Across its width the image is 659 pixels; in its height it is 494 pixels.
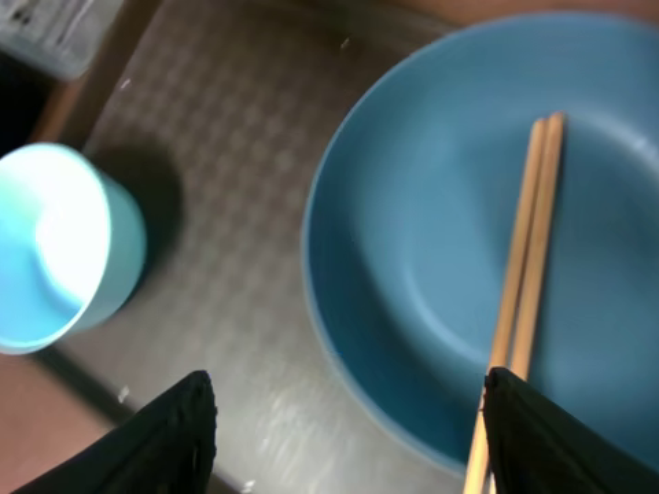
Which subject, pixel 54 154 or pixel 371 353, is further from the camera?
pixel 54 154

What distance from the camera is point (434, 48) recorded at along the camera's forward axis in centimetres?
20.5

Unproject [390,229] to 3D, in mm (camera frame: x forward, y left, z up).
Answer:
(243, -34, 9)

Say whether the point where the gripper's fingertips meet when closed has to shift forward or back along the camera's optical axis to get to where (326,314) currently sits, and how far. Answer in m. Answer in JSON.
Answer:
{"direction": "forward", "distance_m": 0.111}

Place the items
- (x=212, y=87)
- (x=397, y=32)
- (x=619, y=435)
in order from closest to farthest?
(x=619, y=435), (x=397, y=32), (x=212, y=87)

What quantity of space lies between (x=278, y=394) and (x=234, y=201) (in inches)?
4.67

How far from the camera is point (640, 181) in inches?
8.33

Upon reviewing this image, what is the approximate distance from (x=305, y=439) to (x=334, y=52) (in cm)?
22.8

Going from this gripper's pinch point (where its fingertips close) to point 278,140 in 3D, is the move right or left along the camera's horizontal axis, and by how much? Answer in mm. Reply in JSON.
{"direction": "left", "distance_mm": 33}

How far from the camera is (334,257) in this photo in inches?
8.76

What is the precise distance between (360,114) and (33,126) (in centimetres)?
27.1

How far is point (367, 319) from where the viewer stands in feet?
0.74

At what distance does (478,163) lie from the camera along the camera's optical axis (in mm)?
236

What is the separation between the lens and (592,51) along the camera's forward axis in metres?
0.20

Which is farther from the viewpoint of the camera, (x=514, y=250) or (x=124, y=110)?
(x=124, y=110)

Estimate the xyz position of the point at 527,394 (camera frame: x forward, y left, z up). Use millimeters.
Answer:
(78, -35, -26)

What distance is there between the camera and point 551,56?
0.21 metres

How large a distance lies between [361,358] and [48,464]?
0.783 ft

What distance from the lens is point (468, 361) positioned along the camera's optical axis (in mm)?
226

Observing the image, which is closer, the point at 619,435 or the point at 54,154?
the point at 619,435

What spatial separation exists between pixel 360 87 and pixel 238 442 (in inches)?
8.66

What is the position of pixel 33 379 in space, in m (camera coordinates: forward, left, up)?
(0.309, 0.204, -0.091)

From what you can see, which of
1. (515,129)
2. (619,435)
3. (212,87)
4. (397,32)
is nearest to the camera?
(619,435)

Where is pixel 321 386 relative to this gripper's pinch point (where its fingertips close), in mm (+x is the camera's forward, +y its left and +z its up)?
(153, 6, -43)

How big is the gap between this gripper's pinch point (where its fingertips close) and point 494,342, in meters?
0.12

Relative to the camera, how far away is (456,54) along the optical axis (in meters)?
0.21

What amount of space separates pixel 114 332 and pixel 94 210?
0.274 feet
